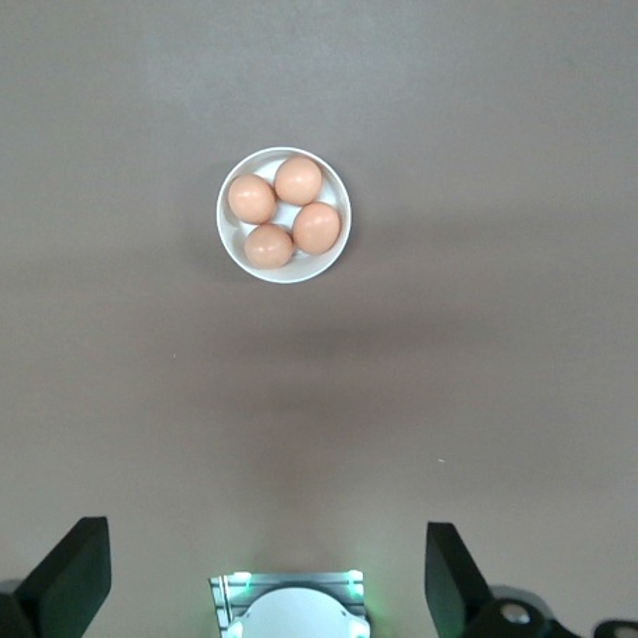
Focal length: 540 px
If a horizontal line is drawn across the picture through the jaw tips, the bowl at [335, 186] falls above it.
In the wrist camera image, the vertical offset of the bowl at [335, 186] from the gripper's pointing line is 15.4 cm up.
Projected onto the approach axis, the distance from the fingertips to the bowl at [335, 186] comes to 33.3 cm.
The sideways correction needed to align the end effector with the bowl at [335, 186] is 3.9 cm to the right.
